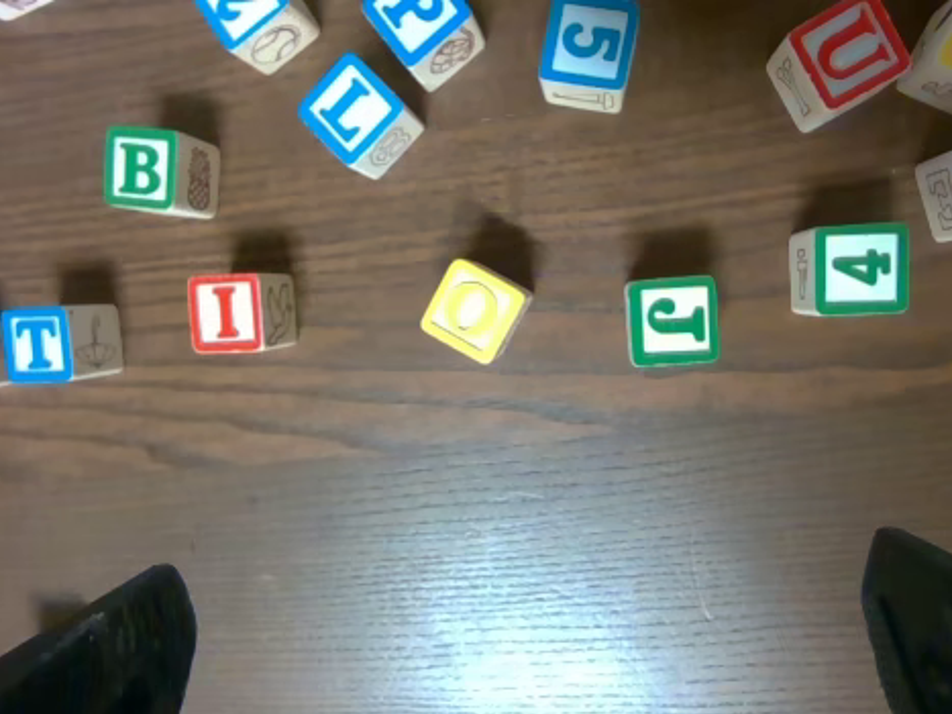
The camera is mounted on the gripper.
In a photo editor, should I drag the green-faced cube at (851, 264) left or right to bring it horizontally closer to the green cube at (162, 166)? Answer: Left
With the origin at the green cube at (162, 166) and x increasing to the right in the image, is the yellow-faced cube at (480, 302)'s x coordinate positive or negative? Answer: Positive
If the green-faced cube at (851, 264) rolls and bumps the yellow-faced cube at (480, 302), does the yellow-faced cube at (480, 302) get pushed left or right as the camera sees it? Answer: Left
